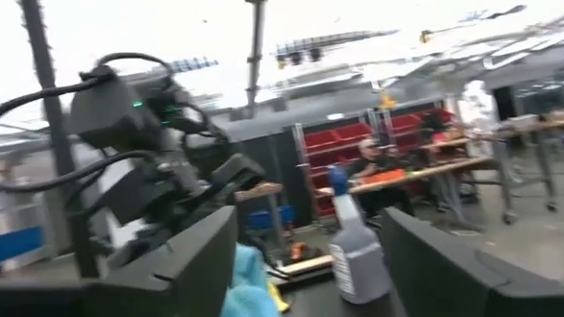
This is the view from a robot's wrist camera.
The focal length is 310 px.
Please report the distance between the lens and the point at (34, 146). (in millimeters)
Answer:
Depth: 4041 millimeters.
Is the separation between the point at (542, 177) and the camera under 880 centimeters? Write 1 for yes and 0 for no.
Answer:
1
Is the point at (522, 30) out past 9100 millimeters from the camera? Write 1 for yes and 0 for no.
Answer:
0
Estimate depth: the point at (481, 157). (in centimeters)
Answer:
Depth: 337.5 centimeters.
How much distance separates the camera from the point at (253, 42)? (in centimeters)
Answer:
Close to 333.5 centimeters.
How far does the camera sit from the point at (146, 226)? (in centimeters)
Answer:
Looks like 31.0 centimeters.
